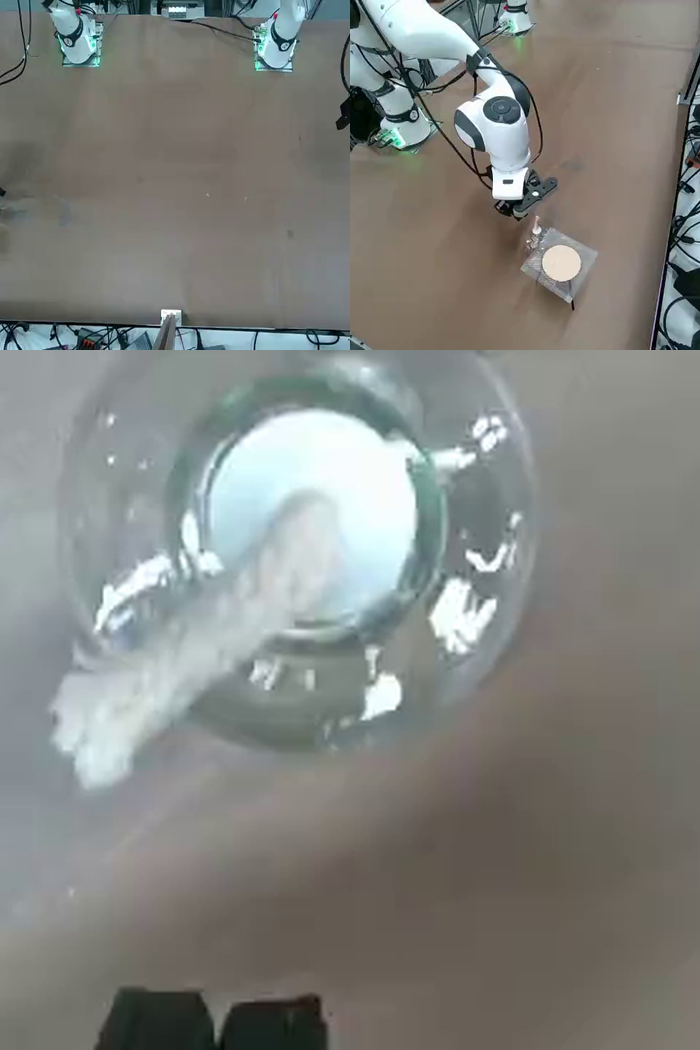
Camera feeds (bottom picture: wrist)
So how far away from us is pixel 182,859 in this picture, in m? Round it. 0.21 meters
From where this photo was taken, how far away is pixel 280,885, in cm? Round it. 21 centimeters
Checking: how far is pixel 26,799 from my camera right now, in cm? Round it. 21 centimeters
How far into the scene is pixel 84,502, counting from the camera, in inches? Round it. 8 inches
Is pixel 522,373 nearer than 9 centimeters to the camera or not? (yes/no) No
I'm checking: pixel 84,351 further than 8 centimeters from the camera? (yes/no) Yes
